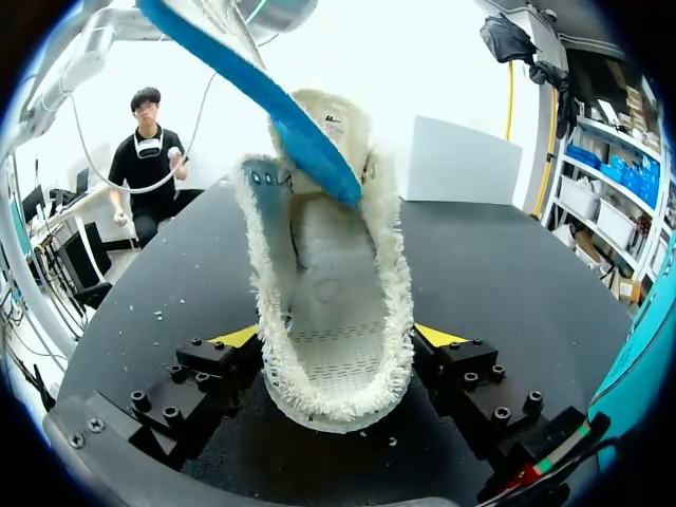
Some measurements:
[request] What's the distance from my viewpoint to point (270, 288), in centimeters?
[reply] It's roughly 9.5 centimeters from the lens.
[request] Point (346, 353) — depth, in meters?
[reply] 0.110 meters or so.
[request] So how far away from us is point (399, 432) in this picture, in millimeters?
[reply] Its depth is about 80 millimeters.
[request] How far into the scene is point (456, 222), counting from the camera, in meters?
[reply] Somewhere near 0.287 meters.
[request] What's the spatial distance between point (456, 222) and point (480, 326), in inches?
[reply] Around 7.5 inches.
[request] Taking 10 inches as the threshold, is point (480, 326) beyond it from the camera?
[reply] No
